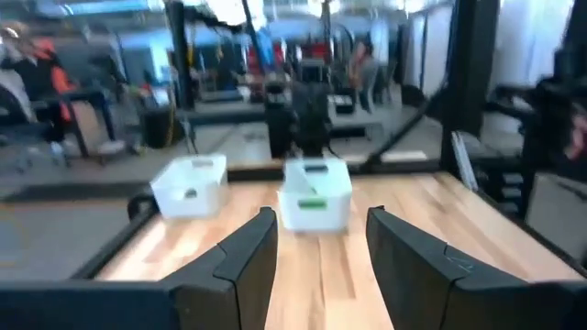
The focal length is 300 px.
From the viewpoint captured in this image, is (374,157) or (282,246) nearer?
(282,246)

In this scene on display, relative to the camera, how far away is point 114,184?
124.67 inches

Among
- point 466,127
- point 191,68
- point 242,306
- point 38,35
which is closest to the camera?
point 242,306

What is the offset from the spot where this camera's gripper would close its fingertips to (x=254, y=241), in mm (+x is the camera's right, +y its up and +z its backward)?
(-21, 0, 33)

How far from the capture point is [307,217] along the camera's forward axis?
21.63 inches

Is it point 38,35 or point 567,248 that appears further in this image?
point 38,35

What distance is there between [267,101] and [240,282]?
1.929 ft

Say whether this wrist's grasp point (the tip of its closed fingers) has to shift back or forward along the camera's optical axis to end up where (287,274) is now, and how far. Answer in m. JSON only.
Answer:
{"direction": "forward", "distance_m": 0.344}

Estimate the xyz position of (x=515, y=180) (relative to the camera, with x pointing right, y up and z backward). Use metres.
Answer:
(0.588, -0.033, -0.790)

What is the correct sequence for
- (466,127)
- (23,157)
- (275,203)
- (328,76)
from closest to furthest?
(328,76), (275,203), (466,127), (23,157)

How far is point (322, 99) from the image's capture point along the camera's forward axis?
1.943ft

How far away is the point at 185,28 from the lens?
1.09 m

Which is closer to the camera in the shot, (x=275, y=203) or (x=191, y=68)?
(x=275, y=203)

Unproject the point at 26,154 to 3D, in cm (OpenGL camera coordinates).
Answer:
(-360.0, 18.1, -391.9)

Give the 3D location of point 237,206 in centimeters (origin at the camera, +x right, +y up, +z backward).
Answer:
(-13.5, -8.9, -68.0)

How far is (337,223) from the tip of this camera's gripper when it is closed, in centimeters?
45.2

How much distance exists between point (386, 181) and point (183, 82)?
0.84 m

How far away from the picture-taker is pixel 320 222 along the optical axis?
0.55m

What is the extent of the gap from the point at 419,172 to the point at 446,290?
31.65 inches

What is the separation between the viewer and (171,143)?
11.983ft

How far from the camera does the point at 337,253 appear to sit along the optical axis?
496mm

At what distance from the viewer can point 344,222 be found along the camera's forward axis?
552mm

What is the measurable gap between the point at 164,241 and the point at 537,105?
91.6 cm

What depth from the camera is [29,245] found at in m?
2.18

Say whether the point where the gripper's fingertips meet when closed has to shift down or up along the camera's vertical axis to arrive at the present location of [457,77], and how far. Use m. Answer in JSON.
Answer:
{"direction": "up", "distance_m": 0.238}

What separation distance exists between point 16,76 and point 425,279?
4714 mm

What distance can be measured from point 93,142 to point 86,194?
1101 millimetres
